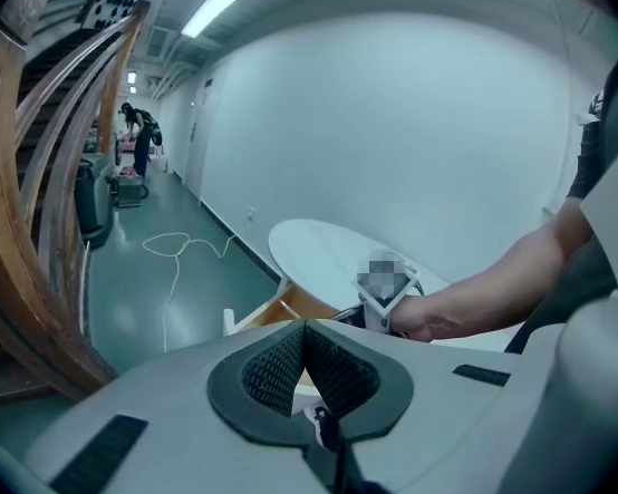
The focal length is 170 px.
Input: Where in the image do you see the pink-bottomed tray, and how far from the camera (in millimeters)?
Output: I don't see the pink-bottomed tray anywhere in the frame.
